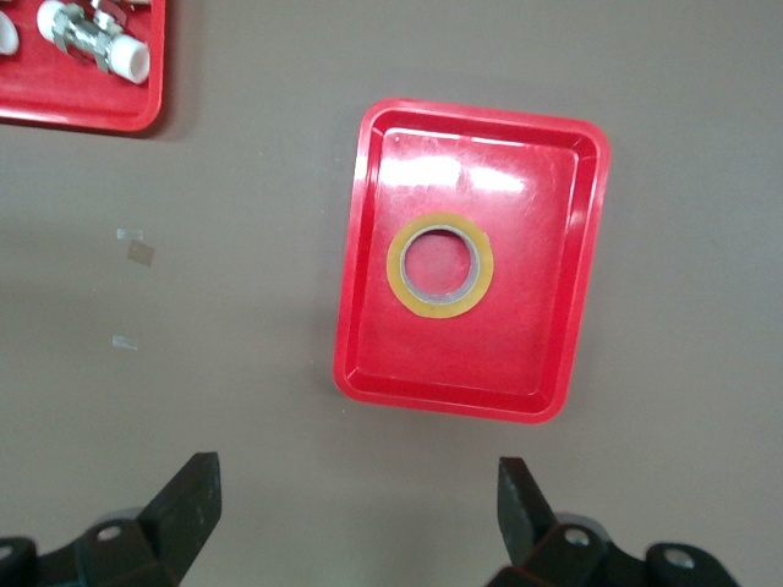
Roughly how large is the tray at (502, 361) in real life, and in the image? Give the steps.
Real span ≈ 33.1 cm
Edges: (450, 412), (489, 109)
Apparent span = √((489 - 450)² + (412 - 109)²) = 305 px
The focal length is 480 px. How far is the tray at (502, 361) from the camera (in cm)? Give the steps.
Distance = focal length × real span / apparent span = 480 × 33.1 / 305 = 52.1 cm
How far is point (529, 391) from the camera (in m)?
0.56
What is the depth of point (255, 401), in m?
0.57
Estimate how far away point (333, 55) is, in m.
0.51
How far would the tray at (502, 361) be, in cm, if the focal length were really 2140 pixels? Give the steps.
Distance = focal length × real span / apparent span = 2140 × 33.1 / 305 = 232.2 cm
